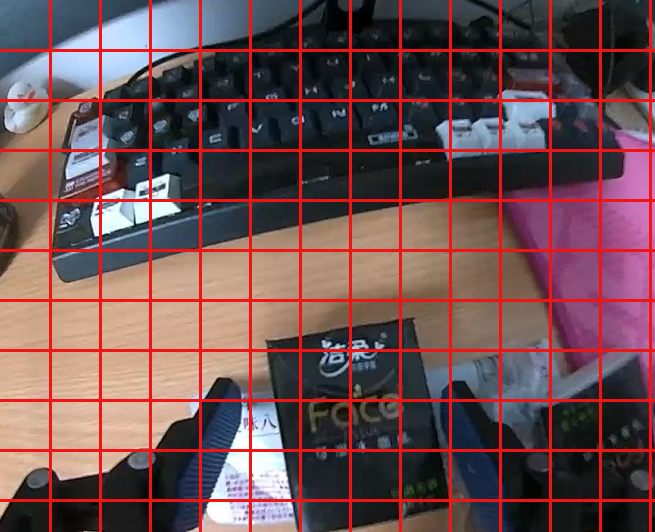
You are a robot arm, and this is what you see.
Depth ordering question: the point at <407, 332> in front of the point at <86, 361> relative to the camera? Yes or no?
yes
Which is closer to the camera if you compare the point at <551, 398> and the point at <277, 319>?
point at <551, 398>
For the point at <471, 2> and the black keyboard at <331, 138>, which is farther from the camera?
point at <471, 2>
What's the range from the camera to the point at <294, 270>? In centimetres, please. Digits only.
16.1
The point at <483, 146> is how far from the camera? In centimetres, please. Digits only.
15.9
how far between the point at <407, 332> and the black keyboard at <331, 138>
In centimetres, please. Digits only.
9.0
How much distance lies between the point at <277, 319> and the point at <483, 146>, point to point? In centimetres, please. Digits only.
12.1
